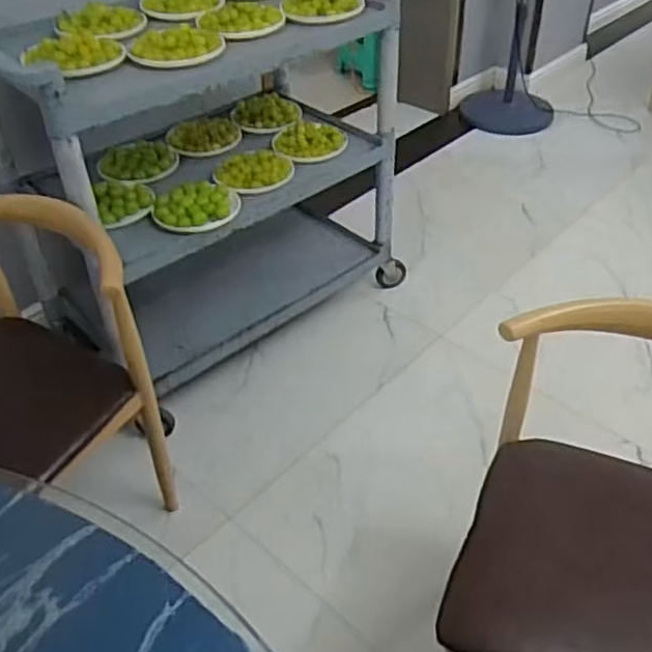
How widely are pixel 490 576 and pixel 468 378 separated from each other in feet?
2.91

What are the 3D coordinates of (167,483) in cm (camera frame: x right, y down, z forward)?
(-34.6, 34.3, 157.3)

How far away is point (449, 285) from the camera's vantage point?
7.282 ft

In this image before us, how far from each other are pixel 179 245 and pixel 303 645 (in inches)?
33.76

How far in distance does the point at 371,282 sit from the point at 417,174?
727 millimetres

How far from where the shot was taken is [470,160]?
2724 mm

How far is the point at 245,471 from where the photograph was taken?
1724mm

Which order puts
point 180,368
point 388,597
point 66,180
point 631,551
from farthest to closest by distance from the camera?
point 180,368 > point 388,597 > point 66,180 > point 631,551

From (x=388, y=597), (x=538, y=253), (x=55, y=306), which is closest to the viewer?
(x=388, y=597)

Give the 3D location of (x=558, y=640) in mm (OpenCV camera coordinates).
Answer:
(313, 421, 962)

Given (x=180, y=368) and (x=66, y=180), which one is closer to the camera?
(x=66, y=180)

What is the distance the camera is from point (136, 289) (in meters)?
1.80

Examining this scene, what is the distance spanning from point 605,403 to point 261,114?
1224mm

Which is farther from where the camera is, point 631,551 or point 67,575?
point 631,551

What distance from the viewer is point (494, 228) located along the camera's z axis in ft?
8.08

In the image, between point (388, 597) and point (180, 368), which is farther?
point (180, 368)

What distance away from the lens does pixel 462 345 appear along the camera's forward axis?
6.568ft

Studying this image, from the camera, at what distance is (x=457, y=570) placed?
1052mm

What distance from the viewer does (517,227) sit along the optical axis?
2456 millimetres

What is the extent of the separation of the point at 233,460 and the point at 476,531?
791 mm

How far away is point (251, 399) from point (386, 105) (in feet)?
2.85

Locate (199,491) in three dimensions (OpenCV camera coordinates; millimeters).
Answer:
(-290, 379, 1653)

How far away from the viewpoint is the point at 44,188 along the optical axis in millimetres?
1887
